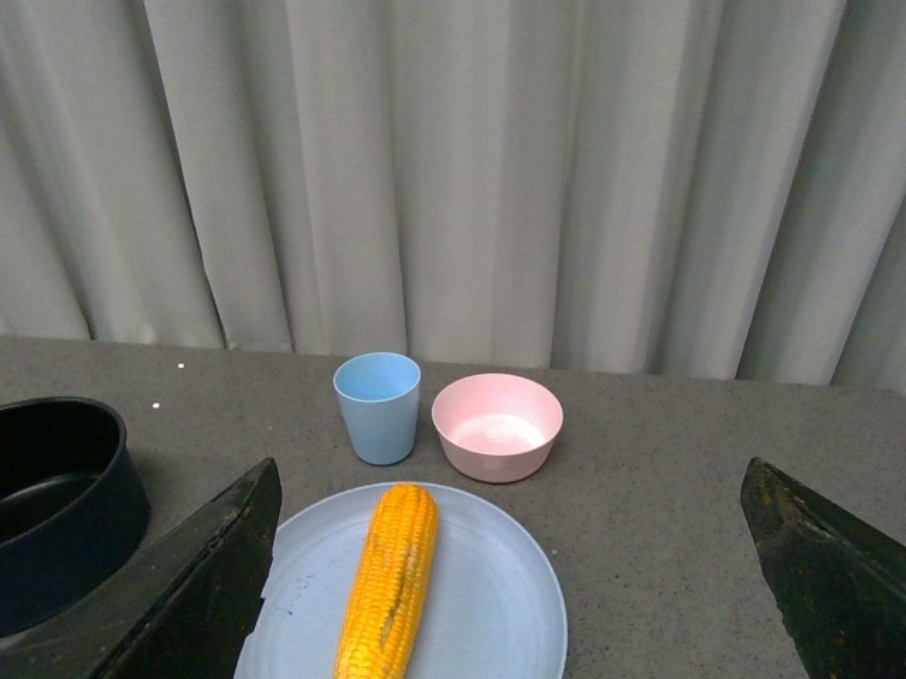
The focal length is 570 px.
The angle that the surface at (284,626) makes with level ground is 3°.
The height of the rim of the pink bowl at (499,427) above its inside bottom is 4 centimetres.
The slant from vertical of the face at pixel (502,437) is 86°.
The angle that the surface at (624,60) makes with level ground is 89°.
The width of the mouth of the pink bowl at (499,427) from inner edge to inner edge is 11 centimetres.
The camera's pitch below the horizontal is 30°.
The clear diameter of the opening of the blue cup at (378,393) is 7 centimetres.
